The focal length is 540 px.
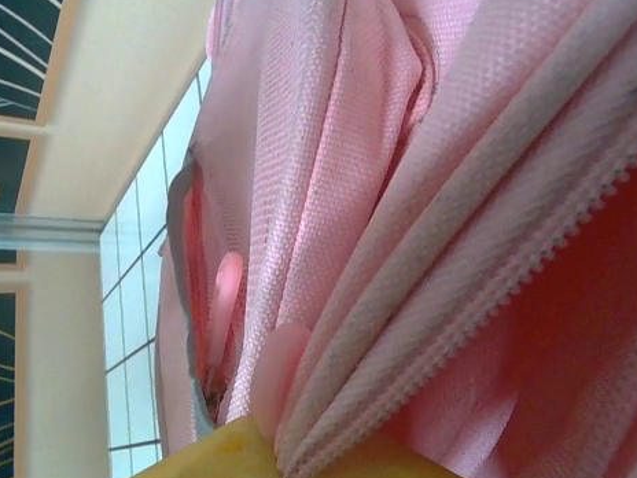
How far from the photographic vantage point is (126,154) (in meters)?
0.64

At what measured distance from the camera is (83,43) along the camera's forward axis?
0.47m

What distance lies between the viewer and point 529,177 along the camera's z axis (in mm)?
64

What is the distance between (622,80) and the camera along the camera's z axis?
0.06m

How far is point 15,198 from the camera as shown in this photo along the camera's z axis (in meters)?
0.71

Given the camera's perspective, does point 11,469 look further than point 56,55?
Yes

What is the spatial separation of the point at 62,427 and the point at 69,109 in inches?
17.09

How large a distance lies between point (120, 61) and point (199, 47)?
0.08 meters

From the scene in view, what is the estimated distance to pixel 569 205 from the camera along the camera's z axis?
63mm

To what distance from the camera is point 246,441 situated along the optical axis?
76mm

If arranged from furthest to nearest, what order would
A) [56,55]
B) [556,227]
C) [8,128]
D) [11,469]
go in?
[11,469], [8,128], [56,55], [556,227]

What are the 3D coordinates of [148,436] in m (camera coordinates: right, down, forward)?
(-0.177, 0.205, 0.547)

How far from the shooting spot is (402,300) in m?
0.07

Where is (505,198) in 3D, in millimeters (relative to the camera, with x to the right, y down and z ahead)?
(22, -5, 65)

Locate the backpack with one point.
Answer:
(320,122)

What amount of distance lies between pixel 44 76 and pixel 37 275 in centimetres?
37.3

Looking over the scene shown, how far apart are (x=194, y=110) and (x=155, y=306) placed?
8.09 inches

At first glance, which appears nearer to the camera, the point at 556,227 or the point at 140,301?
the point at 556,227
